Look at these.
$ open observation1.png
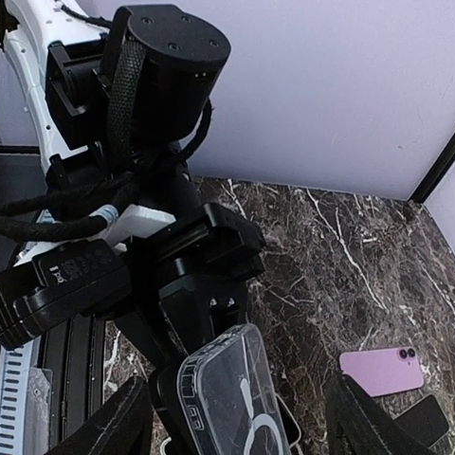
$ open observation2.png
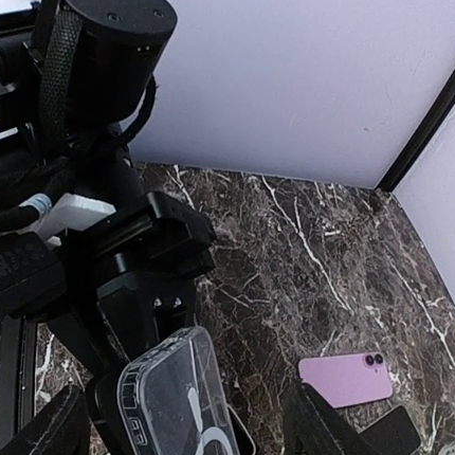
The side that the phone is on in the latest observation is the right.
